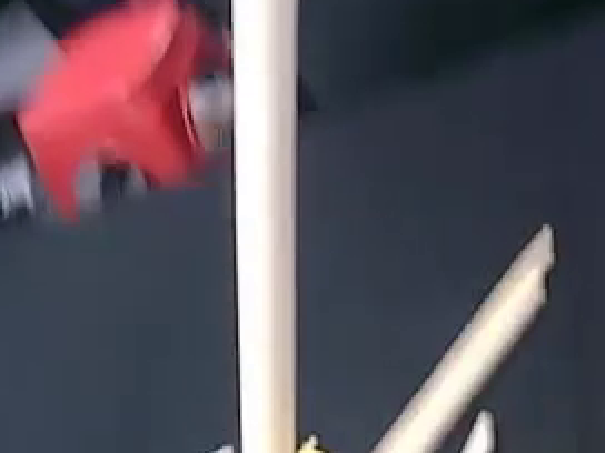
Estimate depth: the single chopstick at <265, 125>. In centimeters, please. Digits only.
11.9

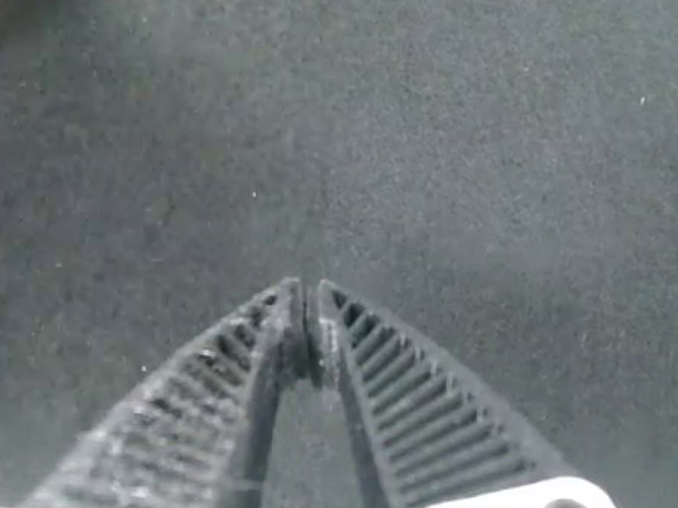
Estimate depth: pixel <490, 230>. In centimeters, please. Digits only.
19.1

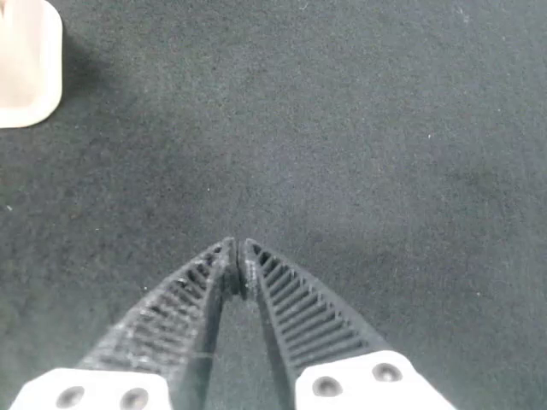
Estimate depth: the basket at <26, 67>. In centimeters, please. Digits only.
16.9

